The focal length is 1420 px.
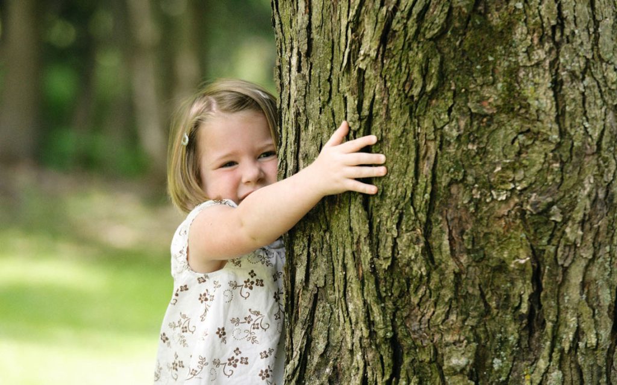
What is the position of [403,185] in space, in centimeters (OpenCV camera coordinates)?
(26, -2, 389)

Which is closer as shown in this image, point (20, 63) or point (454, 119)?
point (454, 119)

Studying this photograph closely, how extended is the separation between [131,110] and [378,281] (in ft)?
145

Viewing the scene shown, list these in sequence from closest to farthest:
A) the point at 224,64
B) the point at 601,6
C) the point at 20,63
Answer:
the point at 601,6
the point at 20,63
the point at 224,64

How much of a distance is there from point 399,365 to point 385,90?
79cm

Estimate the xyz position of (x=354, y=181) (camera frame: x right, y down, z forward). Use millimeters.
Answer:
(129, -31, 3973)

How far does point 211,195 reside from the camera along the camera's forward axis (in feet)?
17.6

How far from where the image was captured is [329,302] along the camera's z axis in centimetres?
436

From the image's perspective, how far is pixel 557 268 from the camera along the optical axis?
3.67 m

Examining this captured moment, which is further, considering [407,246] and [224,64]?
[224,64]

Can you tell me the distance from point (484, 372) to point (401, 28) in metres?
0.95

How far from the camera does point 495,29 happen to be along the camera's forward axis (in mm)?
3600

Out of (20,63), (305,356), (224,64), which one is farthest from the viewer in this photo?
(224,64)

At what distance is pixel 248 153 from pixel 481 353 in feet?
5.46

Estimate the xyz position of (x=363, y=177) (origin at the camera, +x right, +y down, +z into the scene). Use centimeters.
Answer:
(16, -4, 401)

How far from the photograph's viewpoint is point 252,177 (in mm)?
5137

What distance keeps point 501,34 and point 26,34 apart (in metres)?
27.5

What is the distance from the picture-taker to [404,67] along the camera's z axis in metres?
3.78

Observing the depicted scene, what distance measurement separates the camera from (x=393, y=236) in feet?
13.0

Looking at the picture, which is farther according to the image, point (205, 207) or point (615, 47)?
point (205, 207)

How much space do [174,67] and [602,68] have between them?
97.4 ft

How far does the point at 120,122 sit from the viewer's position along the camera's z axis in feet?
155

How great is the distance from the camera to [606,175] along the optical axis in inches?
142
